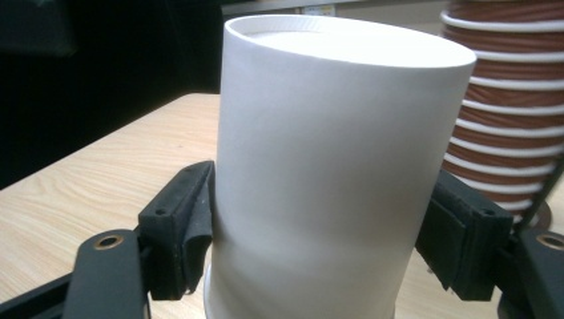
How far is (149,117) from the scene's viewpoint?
1.895 feet

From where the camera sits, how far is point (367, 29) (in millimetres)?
72

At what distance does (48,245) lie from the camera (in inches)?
11.70

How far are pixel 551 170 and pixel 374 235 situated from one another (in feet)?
0.60

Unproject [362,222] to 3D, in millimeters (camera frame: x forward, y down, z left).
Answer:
(53, 12, -15)

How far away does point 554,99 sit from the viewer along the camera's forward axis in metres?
0.15

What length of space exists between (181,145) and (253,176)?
16.50 inches

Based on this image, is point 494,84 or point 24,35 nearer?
point 24,35

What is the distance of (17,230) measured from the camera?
328 millimetres

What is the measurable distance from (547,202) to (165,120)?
1.807ft

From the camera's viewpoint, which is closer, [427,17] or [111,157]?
[111,157]

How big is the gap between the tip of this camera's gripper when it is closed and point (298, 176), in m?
0.06

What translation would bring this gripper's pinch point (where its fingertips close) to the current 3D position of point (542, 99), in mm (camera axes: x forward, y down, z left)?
(36, -38, -126)

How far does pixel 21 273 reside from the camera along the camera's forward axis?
0.883 feet

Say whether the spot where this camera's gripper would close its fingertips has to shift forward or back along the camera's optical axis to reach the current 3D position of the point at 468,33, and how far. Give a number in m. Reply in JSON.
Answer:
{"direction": "forward", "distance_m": 0.046}

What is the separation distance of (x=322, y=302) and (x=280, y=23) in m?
0.07

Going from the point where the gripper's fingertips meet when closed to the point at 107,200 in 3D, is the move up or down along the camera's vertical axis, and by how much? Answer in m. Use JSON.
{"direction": "down", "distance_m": 0.043}

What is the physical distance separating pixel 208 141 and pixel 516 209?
37.4 centimetres

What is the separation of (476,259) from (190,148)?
412 mm

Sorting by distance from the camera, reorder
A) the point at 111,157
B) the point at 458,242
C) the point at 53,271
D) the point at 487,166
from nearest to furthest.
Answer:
the point at 458,242
the point at 487,166
the point at 53,271
the point at 111,157

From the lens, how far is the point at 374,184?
0.162 feet

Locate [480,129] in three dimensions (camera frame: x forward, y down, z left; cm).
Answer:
(17.0, -1.8, -11.8)

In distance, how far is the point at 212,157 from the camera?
1.306 ft

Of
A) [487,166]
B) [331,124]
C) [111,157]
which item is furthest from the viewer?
[111,157]

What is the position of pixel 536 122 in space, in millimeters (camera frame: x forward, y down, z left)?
(156, -20, -139)

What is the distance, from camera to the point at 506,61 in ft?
0.49

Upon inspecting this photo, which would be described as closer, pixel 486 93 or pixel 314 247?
pixel 314 247
